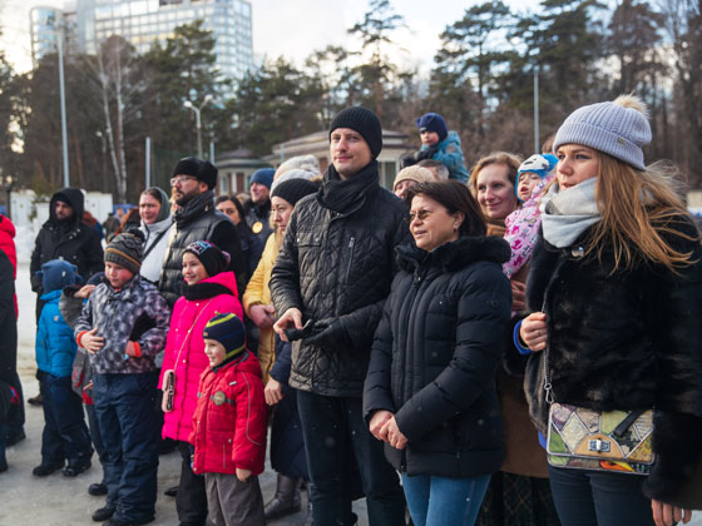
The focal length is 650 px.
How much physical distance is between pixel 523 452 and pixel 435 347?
0.89m

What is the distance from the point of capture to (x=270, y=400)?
3.38 metres

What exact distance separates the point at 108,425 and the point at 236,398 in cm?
118

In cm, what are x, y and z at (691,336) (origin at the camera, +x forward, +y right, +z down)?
(191, 99, 21)

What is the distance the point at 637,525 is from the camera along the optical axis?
2009 millimetres

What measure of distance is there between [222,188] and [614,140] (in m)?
47.2

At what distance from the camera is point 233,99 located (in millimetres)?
49226

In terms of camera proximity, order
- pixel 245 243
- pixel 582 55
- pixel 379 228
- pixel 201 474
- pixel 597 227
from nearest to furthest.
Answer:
pixel 597 227, pixel 379 228, pixel 201 474, pixel 245 243, pixel 582 55

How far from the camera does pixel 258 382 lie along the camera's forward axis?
146 inches

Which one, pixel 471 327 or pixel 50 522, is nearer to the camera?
pixel 471 327

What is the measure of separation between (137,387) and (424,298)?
2.39m

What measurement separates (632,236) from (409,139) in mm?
33963

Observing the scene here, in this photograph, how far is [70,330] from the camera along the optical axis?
16.3 ft

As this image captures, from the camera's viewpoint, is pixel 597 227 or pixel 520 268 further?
pixel 520 268

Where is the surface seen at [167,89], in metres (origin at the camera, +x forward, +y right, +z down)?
(47.39, -13.57, -12.83)

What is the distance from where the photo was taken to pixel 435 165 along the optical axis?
5151 millimetres

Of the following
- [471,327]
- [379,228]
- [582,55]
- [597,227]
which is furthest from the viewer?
[582,55]

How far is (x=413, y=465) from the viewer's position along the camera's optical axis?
248cm

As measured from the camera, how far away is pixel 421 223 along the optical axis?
2690 mm

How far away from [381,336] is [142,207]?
283 centimetres

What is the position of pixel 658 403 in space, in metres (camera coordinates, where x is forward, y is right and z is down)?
(1.94, 0.91, 0.42)

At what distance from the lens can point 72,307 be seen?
4.77 metres

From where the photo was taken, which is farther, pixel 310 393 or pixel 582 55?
pixel 582 55
